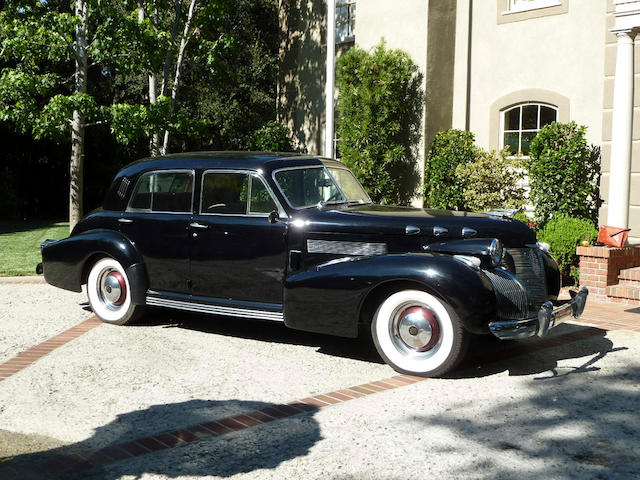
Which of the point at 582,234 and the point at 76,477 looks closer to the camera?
the point at 76,477

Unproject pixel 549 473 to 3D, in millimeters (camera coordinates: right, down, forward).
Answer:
(1264, 1286, 3951)

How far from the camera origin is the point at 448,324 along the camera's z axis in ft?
19.0

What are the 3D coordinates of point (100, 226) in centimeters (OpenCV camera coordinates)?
(-245, -15, 800)

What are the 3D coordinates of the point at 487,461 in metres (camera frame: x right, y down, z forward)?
(0.97, 1.28, 4.13)

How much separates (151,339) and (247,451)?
10.8 feet

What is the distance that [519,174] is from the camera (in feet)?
41.1

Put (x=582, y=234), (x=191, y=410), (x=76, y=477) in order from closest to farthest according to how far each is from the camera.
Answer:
(x=76, y=477)
(x=191, y=410)
(x=582, y=234)

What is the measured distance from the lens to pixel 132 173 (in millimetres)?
7934

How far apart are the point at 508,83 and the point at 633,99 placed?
3141 millimetres

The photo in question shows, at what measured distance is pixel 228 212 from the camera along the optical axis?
23.5 feet

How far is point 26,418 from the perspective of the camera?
4.93m

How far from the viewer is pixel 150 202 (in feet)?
25.4

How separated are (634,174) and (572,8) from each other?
3.19 metres

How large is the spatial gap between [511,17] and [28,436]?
1160 centimetres

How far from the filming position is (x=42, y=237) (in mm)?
17484

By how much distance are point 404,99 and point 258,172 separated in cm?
820

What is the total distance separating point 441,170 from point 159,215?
7.24 meters

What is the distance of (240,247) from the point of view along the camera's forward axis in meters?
6.95

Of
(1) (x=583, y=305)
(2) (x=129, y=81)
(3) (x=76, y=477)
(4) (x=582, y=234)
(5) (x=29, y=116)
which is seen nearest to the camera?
(3) (x=76, y=477)

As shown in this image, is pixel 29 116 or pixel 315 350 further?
pixel 29 116

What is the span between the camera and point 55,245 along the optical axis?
8.22 meters

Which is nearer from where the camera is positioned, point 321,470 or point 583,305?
point 321,470
